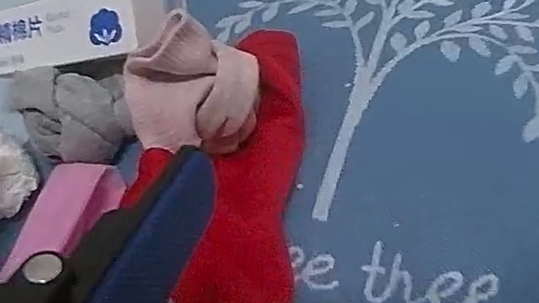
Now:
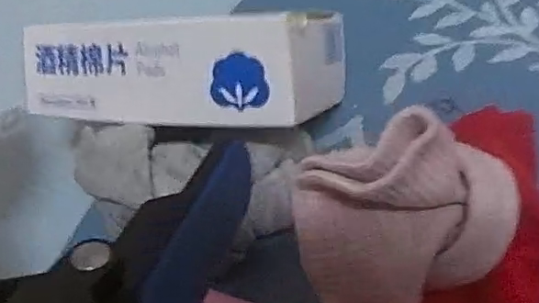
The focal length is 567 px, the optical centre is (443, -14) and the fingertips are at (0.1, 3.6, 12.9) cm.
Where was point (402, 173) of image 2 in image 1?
[166, 48]
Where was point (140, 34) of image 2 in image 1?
[48, 7]
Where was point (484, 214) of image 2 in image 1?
[228, 80]
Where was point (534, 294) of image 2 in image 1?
[284, 147]
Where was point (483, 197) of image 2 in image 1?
[226, 69]
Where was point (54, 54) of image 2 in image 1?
out of view
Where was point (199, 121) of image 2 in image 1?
[84, 57]
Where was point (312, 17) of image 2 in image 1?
out of view
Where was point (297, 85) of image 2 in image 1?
[138, 25]
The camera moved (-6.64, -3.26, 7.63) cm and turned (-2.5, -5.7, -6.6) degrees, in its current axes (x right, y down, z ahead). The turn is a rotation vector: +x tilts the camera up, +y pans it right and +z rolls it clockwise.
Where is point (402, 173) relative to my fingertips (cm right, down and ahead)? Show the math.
Same point in image 1: (166, 48)
Lens distortion: large, but it mostly cancels out here
Corrected for the turn = (166, 48) rotated by (2.5, 5.7, 6.6) degrees = (230, -7)
Parallax in y = -7 - 173 = -180 px
Pixels from centre = -7 - (-14) = 7 px
Depth = (focal length * move down - pixels from centre * move ahead) / parallax = (567 * (-3.26) - 7 * 7.63) / (-180) = (-1848.42 - 53.41) / (-180) = -1901.83 / (-180) = 10.6 cm
Right of the camera ~ -0.8 cm
Down from the camera ~ 3.7 cm
Offset = (right, down, depth) - fingertips = (-0.8, 3.7, 10.6) - (0.1, 3.6, 12.9) = (-0.9, 0.1, -2.3) cm
Between the fingers? yes
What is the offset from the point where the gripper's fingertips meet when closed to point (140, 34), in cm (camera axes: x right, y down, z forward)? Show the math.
Same point in image 1: (48, 7)
Lens distortion: too large to triangulate
Depth ~ 14.7 cm
Right of the camera ~ -8.8 cm
Down from the camera ~ 1.4 cm
Offset = (right, down, depth) - fingertips = (-8.8, 1.4, 14.7) - (0.1, 3.6, 12.9) = (-8.9, -2.2, 1.8) cm
Between the fingers? no
